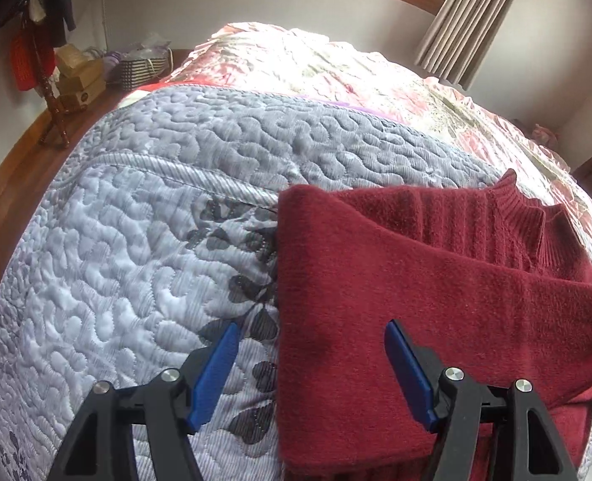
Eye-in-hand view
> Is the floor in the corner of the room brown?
Yes, it's brown.
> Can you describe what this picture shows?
A dark red sweater lies partly folded on a grey quilted bed cover, with black and blue gripper fingers in front and a floral fabric and some boxes in the background.
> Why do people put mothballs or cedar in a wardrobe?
To keep moths away from clothes.
> Guess how far the red sweater at (375,305) is from the lens.
14 centimeters.
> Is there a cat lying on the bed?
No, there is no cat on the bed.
